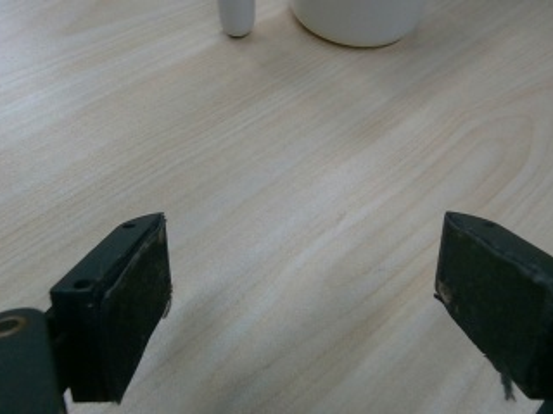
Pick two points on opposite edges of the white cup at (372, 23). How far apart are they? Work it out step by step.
True span: about 5.7 cm
Opposite edges: (303, 23), (417, 23)
Span in the image = 417 - 303 = 114 px
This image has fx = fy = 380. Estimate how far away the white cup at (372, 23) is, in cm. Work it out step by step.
Distance = focal length * true span / span in the image = 380 * 5.7 / 114 = 19.0 cm
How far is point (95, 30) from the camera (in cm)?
18.7
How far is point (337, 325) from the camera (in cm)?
11.9
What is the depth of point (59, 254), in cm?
12.5
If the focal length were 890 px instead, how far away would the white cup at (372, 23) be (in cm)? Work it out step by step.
Distance = focal length * true span / span in the image = 890 * 5.7 / 114 = 44.5 cm
